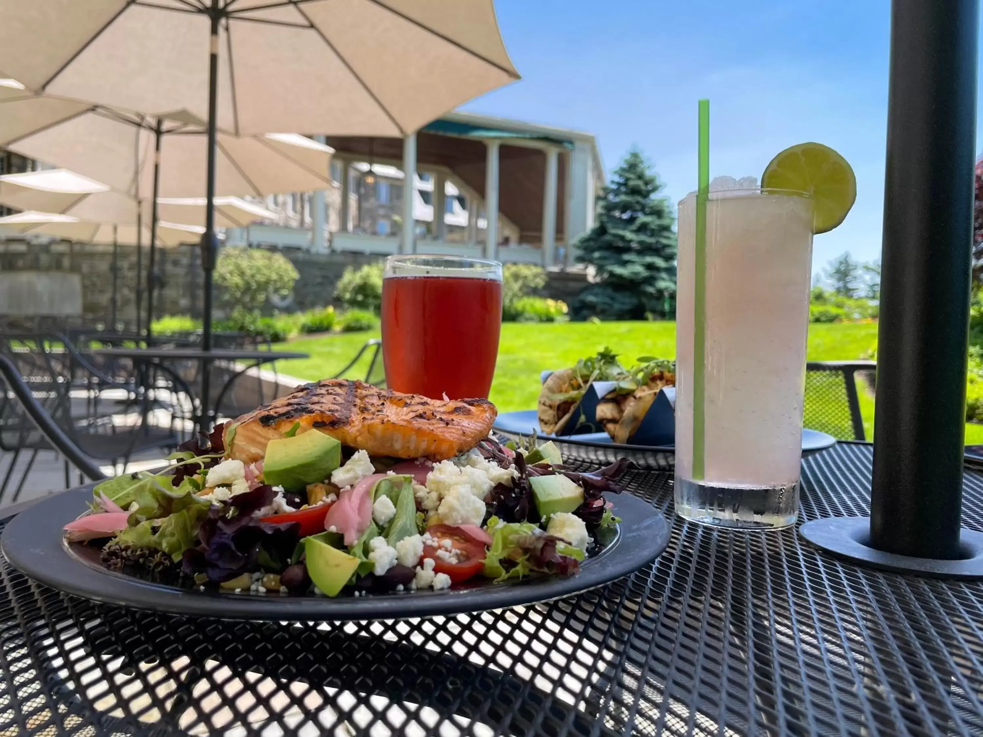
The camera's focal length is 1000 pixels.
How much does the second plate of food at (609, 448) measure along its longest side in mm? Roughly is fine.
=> 227
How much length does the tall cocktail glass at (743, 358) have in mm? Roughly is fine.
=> 176
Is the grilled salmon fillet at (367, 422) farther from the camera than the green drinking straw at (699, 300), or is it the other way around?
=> green drinking straw
